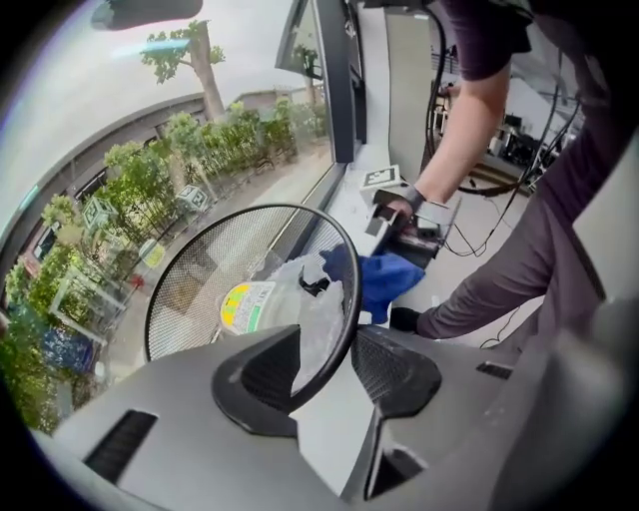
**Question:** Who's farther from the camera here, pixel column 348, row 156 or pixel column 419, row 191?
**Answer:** Pixel column 348, row 156.

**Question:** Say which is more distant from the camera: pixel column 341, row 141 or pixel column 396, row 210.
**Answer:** Pixel column 341, row 141.

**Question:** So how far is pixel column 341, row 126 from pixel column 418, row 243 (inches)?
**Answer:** 31.8 inches.

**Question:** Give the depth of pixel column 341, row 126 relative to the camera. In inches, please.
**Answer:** 25.7 inches.

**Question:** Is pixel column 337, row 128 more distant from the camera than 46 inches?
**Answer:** No.

